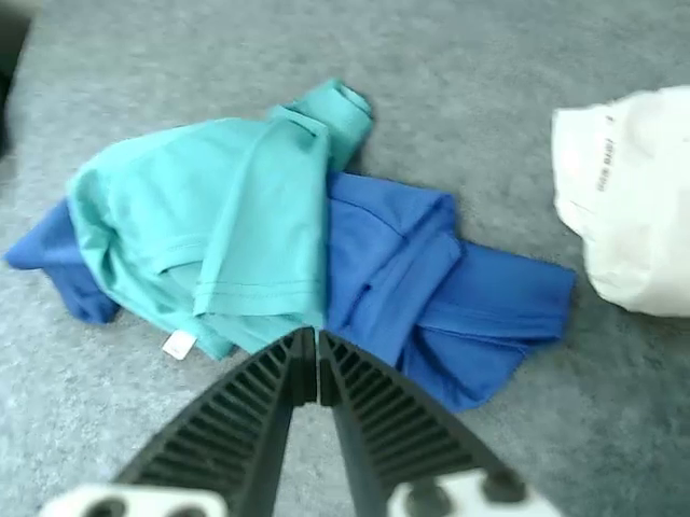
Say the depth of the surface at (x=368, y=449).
approximately 3.4 in

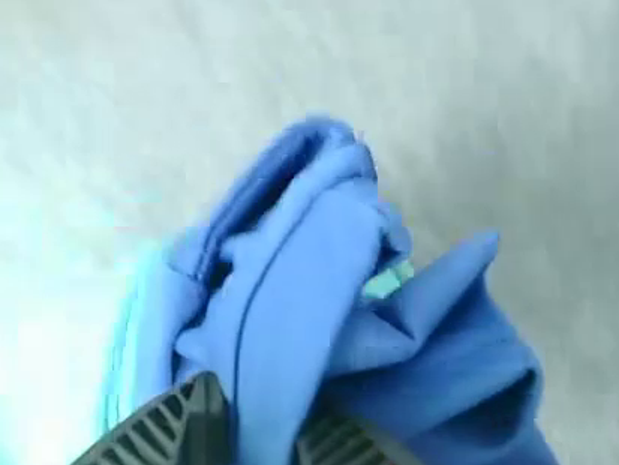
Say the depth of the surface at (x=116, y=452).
approximately 4.1 in

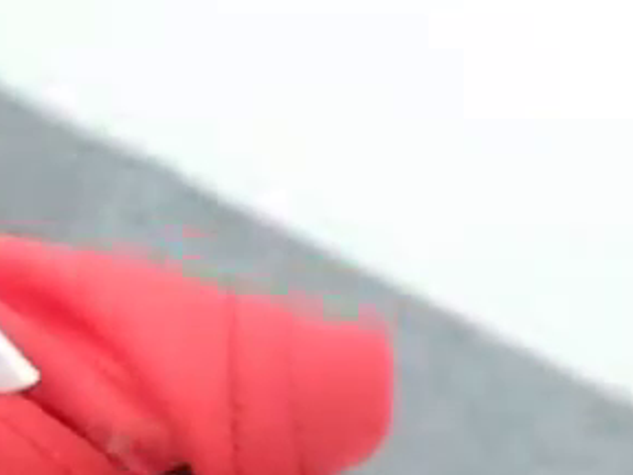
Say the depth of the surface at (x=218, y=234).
approximately 20.8 in

